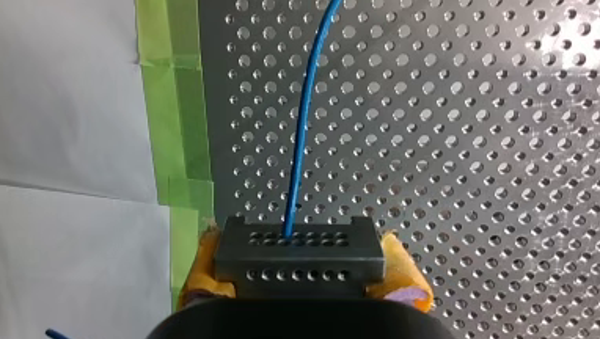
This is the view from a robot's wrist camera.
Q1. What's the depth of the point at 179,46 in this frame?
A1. approx. 37.3cm

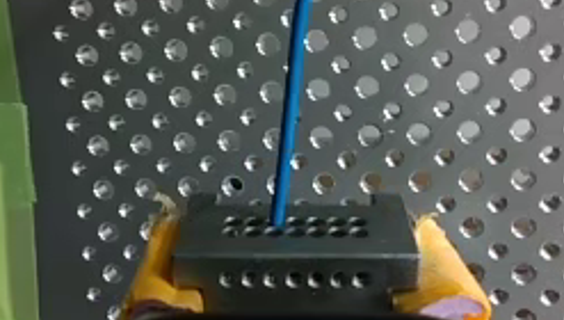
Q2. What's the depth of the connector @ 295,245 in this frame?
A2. approx. 12.3cm

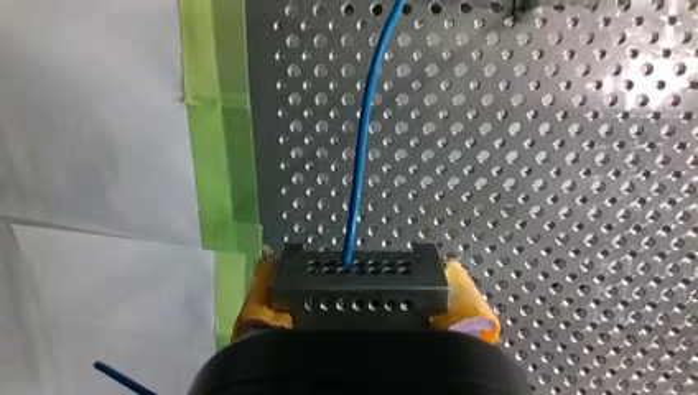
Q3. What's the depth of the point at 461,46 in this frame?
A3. approx. 34.2cm

